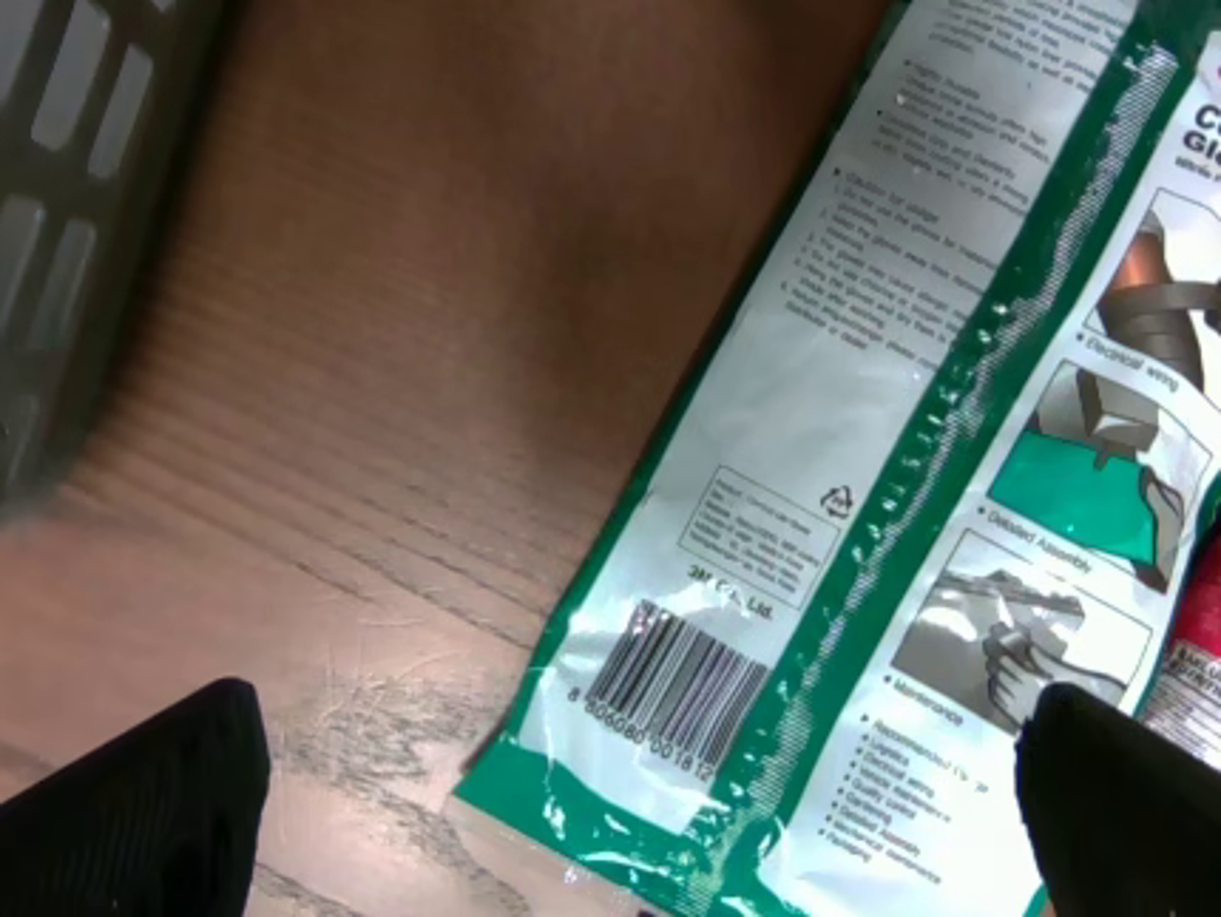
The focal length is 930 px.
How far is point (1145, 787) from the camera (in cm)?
7.3
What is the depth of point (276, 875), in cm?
23.1
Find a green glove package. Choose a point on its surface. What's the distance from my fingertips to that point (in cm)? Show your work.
Where the fingertips would meet: pixel (619, 742), depth ≈ 9.5 cm
Green glove package: pixel (1157, 95), depth ≈ 22.2 cm
Ahead = object depth − fingertip depth = 22.2 − 9.5 = 12.7 cm
Right of the fingertips ≈ 12.9 cm
Down from the fingertips ≈ -11.2 cm
Distance = √(ahead² + right² + down²) = √(12.7² + 12.9² + (-11.2)²) = 21.3 cm
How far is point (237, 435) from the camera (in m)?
0.23
